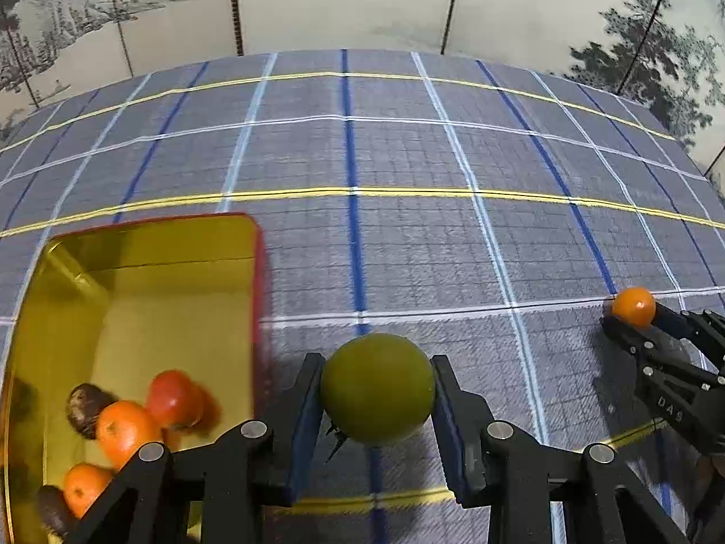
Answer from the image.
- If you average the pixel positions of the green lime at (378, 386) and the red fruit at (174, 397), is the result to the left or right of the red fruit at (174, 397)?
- Right
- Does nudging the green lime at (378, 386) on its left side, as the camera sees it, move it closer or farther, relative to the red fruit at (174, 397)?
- Farther
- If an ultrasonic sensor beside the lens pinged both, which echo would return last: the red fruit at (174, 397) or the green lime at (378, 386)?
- The red fruit
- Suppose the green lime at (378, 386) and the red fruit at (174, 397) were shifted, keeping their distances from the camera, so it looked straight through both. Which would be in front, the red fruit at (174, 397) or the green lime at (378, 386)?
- The green lime
